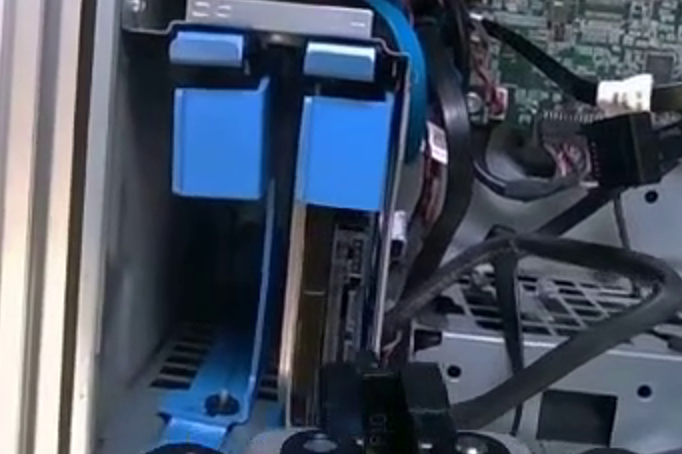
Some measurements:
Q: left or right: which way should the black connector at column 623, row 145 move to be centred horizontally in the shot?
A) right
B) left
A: B)
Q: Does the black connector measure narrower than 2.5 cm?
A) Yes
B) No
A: A)
